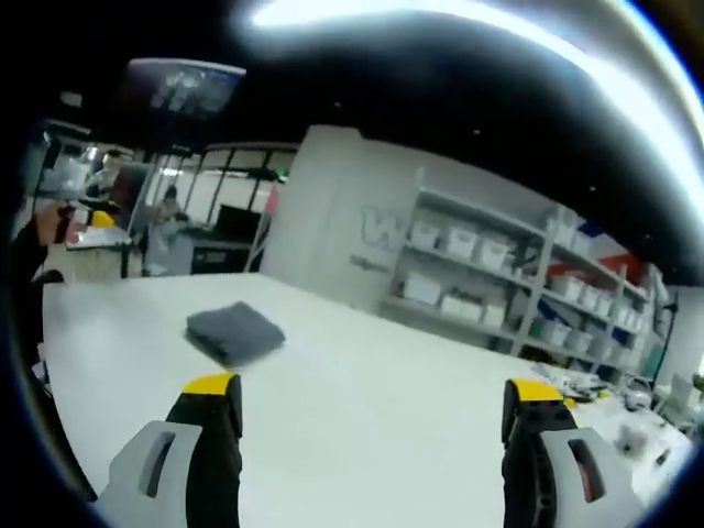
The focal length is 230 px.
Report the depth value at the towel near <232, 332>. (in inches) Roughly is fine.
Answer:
The depth is 16 inches.
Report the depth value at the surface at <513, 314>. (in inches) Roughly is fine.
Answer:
The depth is 100 inches.
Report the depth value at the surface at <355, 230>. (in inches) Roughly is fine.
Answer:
The depth is 113 inches.
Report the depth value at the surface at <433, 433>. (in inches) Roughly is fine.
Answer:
The depth is 14 inches.
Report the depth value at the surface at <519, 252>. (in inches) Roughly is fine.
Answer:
The depth is 99 inches.
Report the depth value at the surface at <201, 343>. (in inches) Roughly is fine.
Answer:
The depth is 15 inches.
